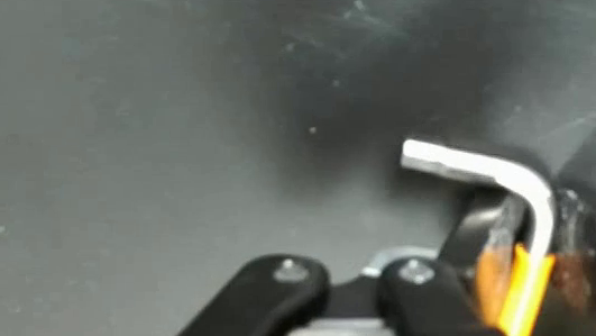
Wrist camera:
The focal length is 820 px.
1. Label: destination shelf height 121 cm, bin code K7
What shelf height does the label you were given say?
The label gives a shelf height of 121 cm.
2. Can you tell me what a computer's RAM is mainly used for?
Temporarily holding data in use
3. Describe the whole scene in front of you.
A blurry grey surface with small specks and a dark shadow fills most of the view. Black gripper parts reach in from the bottom edge, and at the lower right a bent silver metal rod rises from something orange, next to other dark items.
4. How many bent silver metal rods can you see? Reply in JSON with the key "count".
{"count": 1}
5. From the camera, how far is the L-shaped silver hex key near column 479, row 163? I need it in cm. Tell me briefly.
About 16.2 centimeters from the camera.
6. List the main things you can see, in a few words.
Bent metal rod, black gripper parts, grey surface
